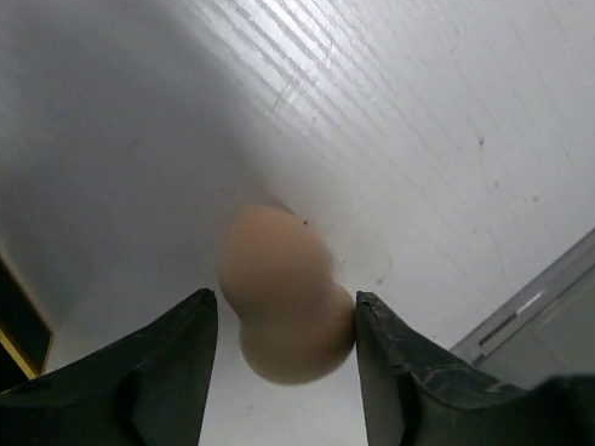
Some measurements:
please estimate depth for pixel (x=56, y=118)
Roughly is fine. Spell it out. One hundred twenty-five millimetres
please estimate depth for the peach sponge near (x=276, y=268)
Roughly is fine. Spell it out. One hundred thirty-four millimetres
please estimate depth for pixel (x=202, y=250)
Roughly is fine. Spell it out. One hundred fifty-two millimetres
